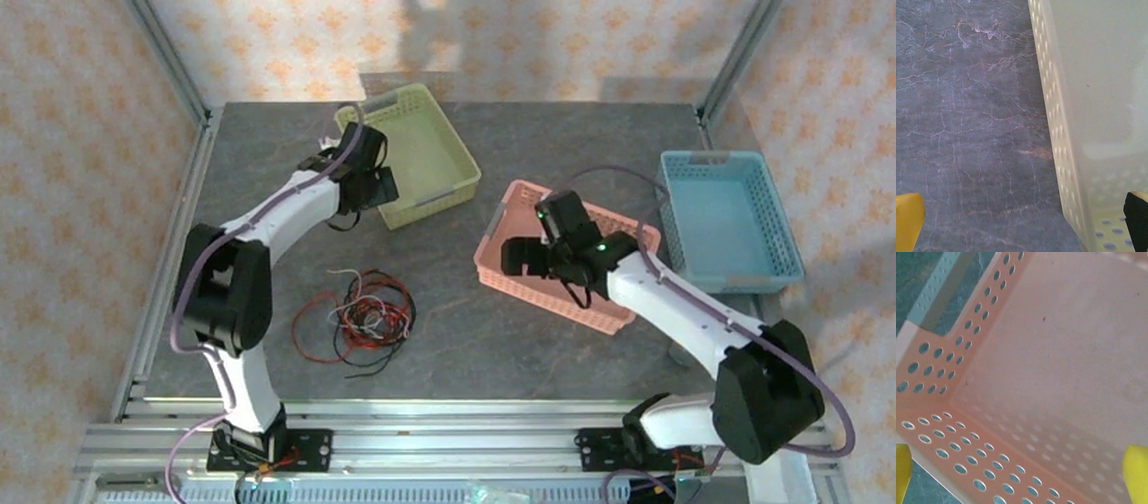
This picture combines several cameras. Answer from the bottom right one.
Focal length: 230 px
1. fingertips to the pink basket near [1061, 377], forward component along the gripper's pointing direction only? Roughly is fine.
11 centimeters in the pointing direction.
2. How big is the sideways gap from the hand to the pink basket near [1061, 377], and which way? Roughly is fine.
Looks like 4 centimeters right.
